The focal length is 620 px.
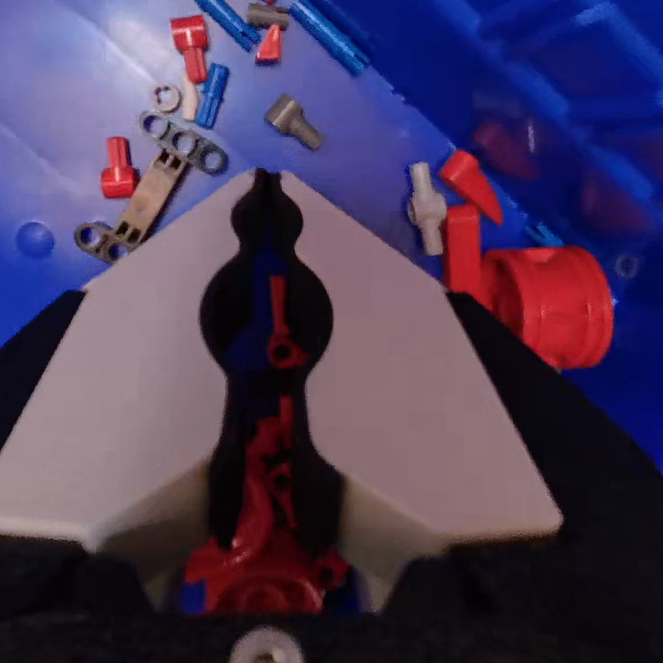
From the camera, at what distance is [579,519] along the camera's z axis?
7.2 cm

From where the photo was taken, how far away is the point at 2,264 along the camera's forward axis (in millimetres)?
153

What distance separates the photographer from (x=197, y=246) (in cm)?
10.4

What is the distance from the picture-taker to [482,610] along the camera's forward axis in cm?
6.5

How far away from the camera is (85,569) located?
0.206 ft

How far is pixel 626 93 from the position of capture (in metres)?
0.100

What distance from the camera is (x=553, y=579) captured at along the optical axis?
6.7 cm

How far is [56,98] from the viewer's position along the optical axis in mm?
143
